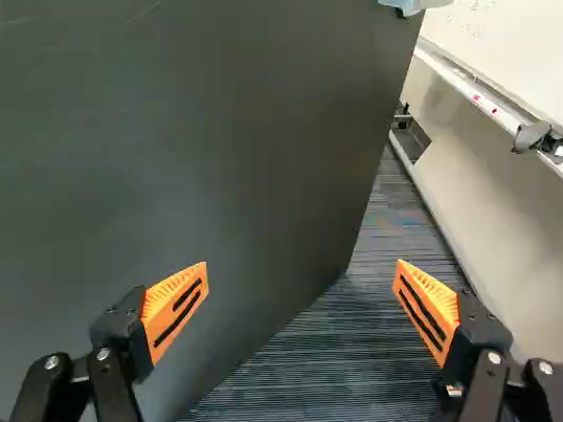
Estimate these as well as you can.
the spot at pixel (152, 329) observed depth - 12.6 cm.
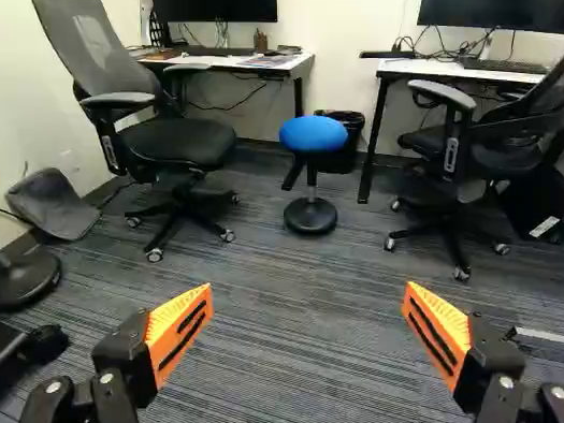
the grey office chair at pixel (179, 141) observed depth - 122.3 cm.
